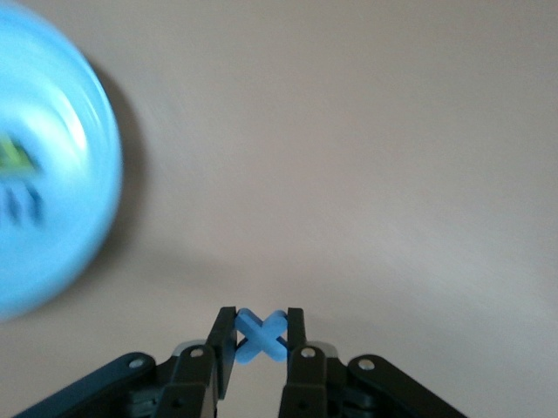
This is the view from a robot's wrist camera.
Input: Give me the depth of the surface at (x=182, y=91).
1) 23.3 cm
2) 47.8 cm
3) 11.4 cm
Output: 1)
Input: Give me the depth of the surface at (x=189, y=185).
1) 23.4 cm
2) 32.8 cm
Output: 1)
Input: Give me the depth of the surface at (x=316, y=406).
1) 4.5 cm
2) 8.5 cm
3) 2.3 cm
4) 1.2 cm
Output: 2)
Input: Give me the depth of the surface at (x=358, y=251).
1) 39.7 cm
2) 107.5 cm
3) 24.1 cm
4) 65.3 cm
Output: 3)
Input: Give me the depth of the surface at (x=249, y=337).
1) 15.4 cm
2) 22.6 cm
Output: 1)
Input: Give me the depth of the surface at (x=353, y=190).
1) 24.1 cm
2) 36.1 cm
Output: 1)
